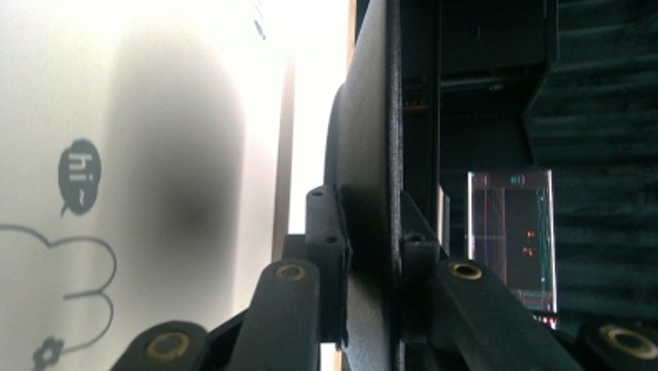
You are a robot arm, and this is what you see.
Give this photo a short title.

Black Gripper Between Light and Dark

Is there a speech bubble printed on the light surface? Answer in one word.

Yes

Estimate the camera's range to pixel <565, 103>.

About 185.2 cm.

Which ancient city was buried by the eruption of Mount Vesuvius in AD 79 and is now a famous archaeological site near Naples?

The city was Pompeii.

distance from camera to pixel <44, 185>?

It's about 13.9 cm away.

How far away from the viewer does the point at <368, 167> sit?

Approximately 8.6 cm.

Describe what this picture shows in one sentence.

A sideways view shows dark gripper jaws close to a flat black object, with a light surface bearing a cartoon drawing on the left and a lit screen in a dark area on the right.

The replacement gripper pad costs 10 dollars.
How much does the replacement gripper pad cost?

The replacement gripper pad costs 10 dollars.

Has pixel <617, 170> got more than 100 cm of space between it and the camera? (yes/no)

Yes

